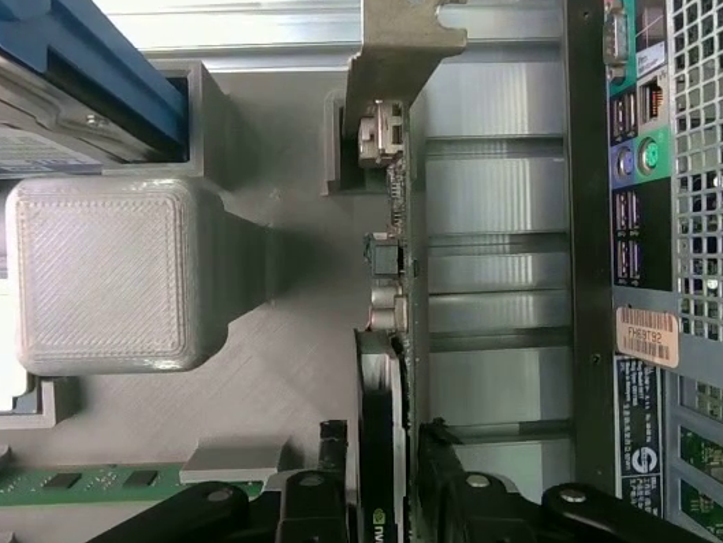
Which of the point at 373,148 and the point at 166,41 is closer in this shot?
the point at 373,148

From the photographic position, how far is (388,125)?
0.136 metres

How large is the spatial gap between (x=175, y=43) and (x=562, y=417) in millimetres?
224

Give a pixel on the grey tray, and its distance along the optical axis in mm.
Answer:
(268, 404), 218 mm

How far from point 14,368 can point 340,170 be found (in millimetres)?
141

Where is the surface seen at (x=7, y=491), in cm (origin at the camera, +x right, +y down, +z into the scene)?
(-13.0, 8.1, 19.5)

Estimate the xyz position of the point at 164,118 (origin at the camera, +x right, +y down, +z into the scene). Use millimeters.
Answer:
(-59, -46, 160)

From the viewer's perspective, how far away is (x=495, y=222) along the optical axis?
224 millimetres

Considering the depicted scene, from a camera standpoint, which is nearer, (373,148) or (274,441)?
(373,148)

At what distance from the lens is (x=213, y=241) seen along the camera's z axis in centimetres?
8.3

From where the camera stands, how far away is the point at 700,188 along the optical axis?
0.157m

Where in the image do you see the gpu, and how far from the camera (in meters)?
[387, 281], 0.148 meters

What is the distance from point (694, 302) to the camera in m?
0.161

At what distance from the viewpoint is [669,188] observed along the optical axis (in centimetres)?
17.1

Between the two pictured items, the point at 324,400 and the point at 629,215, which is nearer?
the point at 629,215

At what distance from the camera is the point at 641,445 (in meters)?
0.210

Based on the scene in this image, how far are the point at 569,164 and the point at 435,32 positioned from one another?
0.429 ft

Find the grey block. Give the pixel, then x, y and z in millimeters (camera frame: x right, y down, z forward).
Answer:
(94, 275), at (-37, 1, 74)

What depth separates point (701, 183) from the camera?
6.12 inches

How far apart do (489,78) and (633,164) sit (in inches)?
2.70
